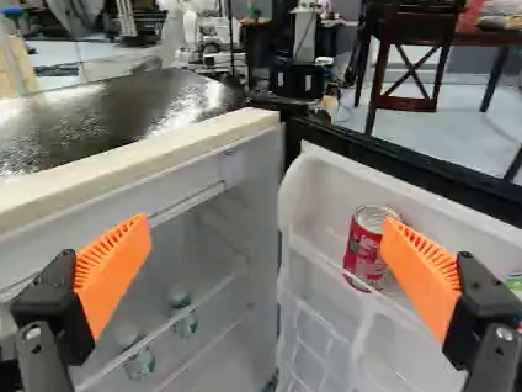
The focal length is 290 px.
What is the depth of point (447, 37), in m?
1.779
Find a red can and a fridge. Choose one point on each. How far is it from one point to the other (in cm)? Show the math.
Red can: pixel (362, 261), depth ≈ 35.0 cm
Fridge: pixel (250, 195), depth ≈ 57.1 cm
Gap across the image ≈ 15.6 cm
Depth gap = 57.1 − 35.0 = 22.1 cm
Straight-line distance = √(gap across the image² + depth gap²) = √(15.6² + 22.1²) = 27.1 cm
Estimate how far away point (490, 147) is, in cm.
208.4
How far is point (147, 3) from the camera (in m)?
5.308
